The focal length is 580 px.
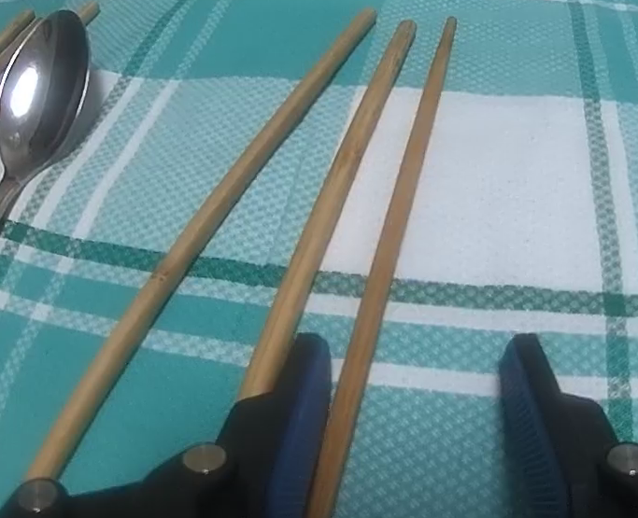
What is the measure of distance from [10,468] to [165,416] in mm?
45

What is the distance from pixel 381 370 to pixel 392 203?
0.163ft

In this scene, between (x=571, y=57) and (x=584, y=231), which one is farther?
(x=571, y=57)

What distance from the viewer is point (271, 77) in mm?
196

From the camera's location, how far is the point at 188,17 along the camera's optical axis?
0.749ft

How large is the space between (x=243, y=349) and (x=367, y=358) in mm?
29

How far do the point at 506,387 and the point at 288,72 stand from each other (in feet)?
0.443

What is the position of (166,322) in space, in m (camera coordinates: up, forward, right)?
(-0.016, 0.142, -0.039)

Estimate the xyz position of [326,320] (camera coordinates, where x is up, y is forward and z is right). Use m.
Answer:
(-0.015, 0.137, 0.002)

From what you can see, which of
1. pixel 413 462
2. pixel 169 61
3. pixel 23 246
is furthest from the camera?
pixel 169 61

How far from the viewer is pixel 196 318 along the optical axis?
0.465 ft

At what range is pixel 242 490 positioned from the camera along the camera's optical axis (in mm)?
77

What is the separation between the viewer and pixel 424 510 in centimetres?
10.8

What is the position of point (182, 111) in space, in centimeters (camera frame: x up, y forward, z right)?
(5.0, 19.1, -4.8)

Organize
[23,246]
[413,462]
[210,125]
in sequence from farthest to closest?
[210,125], [23,246], [413,462]

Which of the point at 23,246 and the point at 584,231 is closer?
the point at 584,231

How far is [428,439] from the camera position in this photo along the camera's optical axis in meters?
0.117

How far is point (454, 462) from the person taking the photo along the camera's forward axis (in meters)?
0.113

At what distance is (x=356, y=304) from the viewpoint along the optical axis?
13.8cm

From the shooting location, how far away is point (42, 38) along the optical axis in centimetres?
18.2

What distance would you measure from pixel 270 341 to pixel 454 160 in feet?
0.248

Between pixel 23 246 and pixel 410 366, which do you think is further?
pixel 23 246

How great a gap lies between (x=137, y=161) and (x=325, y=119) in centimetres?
6.3
